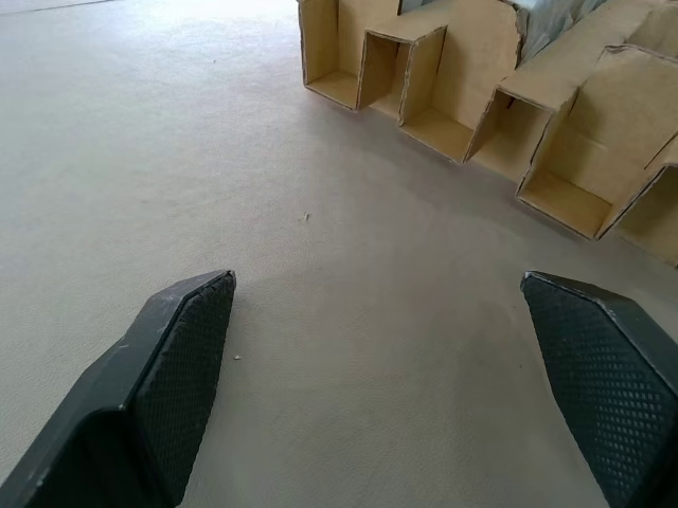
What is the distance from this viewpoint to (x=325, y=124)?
0.155m

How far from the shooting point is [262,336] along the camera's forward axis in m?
0.099

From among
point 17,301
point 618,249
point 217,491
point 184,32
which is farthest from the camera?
point 184,32

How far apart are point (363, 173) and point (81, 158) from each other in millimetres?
91

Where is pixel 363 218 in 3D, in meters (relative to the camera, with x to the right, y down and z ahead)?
(0.007, -0.011, 0.125)

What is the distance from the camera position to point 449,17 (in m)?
0.123

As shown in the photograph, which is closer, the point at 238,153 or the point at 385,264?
the point at 385,264

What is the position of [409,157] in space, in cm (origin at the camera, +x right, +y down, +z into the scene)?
(2.5, -3.5, 14.6)

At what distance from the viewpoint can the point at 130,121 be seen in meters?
0.147

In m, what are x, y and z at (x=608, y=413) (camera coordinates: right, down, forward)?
(0.045, 0.026, 0.068)

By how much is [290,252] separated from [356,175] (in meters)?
0.039

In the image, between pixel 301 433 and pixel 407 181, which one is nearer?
pixel 301 433

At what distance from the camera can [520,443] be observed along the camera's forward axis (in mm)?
86

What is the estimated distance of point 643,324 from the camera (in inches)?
2.66

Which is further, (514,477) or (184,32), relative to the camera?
(184,32)

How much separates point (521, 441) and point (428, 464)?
2.1 centimetres

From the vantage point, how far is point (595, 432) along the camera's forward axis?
0.232ft

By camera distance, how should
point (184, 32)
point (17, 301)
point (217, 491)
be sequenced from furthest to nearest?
point (184, 32), point (17, 301), point (217, 491)

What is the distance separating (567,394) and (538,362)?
19 mm

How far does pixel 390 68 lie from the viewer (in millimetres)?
141

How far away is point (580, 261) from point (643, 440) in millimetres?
72

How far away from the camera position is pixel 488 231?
126 millimetres

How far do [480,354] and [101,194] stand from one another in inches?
4.50
